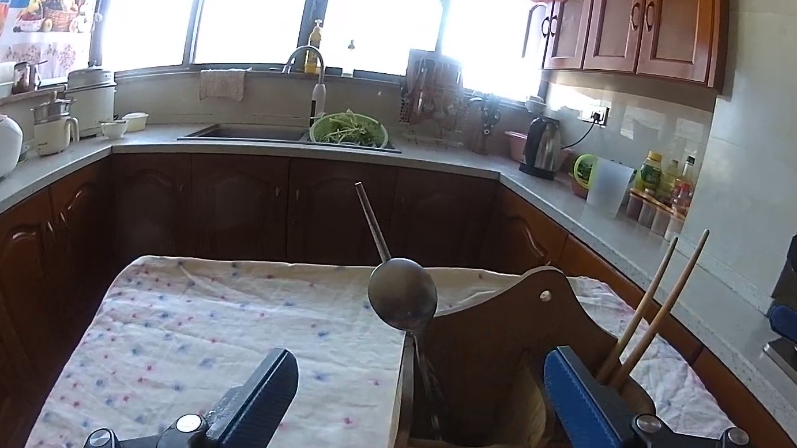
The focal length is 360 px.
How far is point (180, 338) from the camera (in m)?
0.32
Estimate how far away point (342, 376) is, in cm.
32.8
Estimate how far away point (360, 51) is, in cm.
156.0
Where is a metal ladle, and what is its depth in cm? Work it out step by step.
Location: (401, 288)
Opposite edges: (381, 319), (436, 292)
Size in pixels = √((436 − 381)² + (319 − 292)²) = 61 px
Actual size ≈ 3.0 cm
Distance from the camera = focal length × actual size ÷ size in pixels = 360 × 3.0 ÷ 61 = 17.7 cm
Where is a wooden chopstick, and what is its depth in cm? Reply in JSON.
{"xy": [612, 358], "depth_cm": 19.9}
